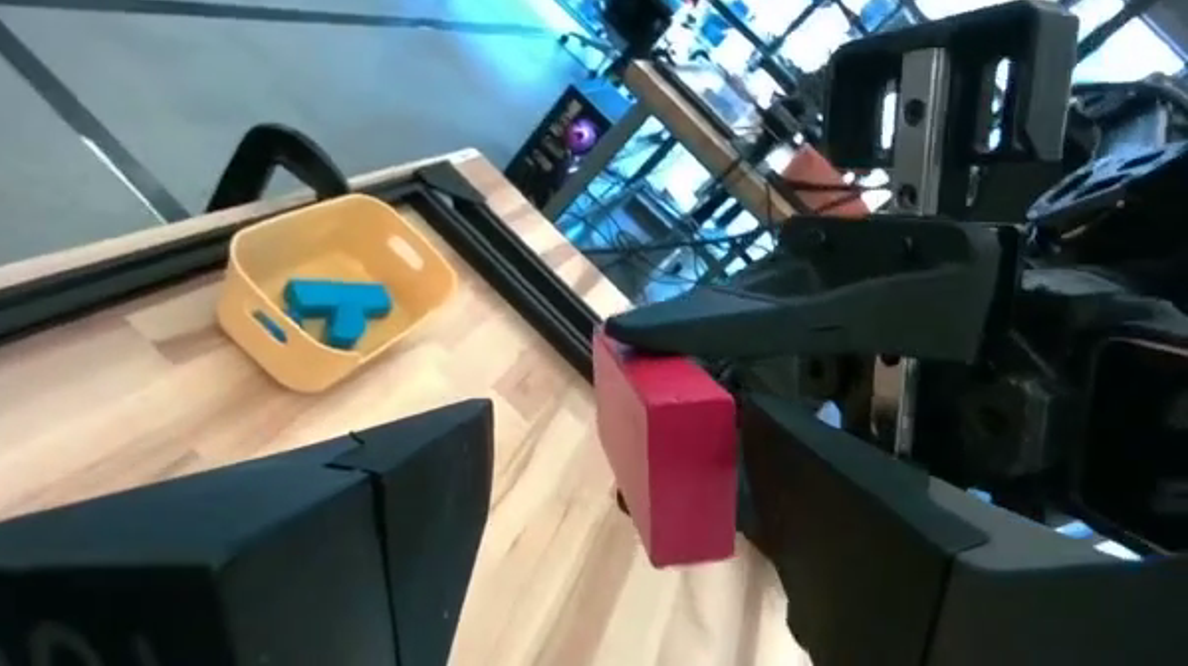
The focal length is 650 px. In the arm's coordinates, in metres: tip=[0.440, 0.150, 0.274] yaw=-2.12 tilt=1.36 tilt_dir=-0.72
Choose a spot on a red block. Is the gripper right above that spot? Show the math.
Red block: at (665, 409)
Going straight down, the gripper lands at: (619, 427)
Error right in the picture ≈ 0.005 m
Error up in the picture ≈ 0.002 m
Picture right, in the arm's axes = (cos(yaw), sin(yaw)) = (cos(-2.12), sin(-2.12)) = (-0.522, -0.853)
Picture up, in the arm's axes = (-sin(yaw), cos(yaw)) = (0.853, -0.522)
Move = error right × picture right + error up × picture up = 0.005 × (-0.522, -0.853) + 0.002 × (0.853, -0.522) = (-0.001, -0.005) m
Goal = tip + move = (0.440, 0.150) + (-0.001, -0.005) = (0.439, 0.145) m
Length of the move = √((-0.001)² + (-0.005)²) = 0.005 m
Lined up (within 0.02 m)? 0.005 < 0.02, so yes
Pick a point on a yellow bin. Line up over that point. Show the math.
Yellow bin: at (344, 240)
Going straight down, the gripper lands at: (619, 427)
Error right in the picture ≈ -0.041 m
Error up in the picture ≈ 0.354 m
Picture right, in the arm's axes = (cos(yaw), sin(yaw)) = (cos(-2.12), sin(-2.12)) = (-0.522, -0.853)
Picture up, in the arm's axes = (-sin(yaw), cos(yaw)) = (0.853, -0.522)
Move = error right × picture right + error up × picture up = -0.041 × (-0.522, -0.853) + 0.354 × (0.853, -0.522) = (0.323, -0.150) m
Goal = tip + move = (0.440, 0.150) + (0.323, -0.150) = (0.763, 0.000) m
Length of the move = √(0.323² + (-0.150)²) = 0.356 m
Lined up before the move (within 0.02 m)? 0.356 ≥ 0.02, so no
